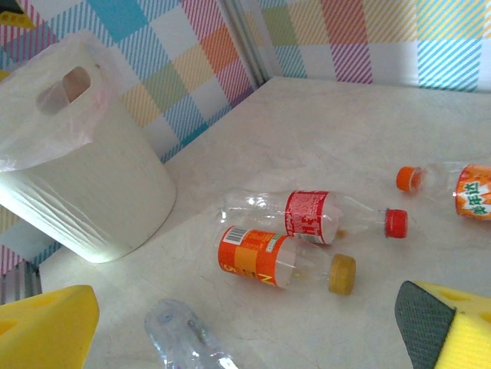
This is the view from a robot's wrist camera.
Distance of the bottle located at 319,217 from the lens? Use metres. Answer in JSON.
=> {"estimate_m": 0.334}
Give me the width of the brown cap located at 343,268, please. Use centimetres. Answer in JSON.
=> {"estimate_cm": 2.5}
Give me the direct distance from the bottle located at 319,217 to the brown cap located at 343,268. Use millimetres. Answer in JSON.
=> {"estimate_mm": 62}
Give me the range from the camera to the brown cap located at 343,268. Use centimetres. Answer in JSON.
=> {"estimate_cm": 29.6}
